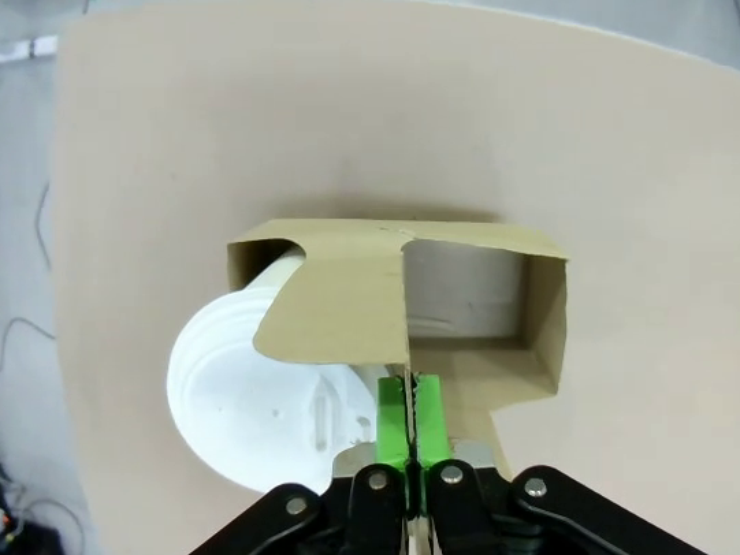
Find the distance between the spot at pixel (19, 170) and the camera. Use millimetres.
1296
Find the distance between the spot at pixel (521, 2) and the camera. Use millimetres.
1123
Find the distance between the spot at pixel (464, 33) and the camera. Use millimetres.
344
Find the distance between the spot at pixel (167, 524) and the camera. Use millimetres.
441
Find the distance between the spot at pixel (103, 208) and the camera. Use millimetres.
382
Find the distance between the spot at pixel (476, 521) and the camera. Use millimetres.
85
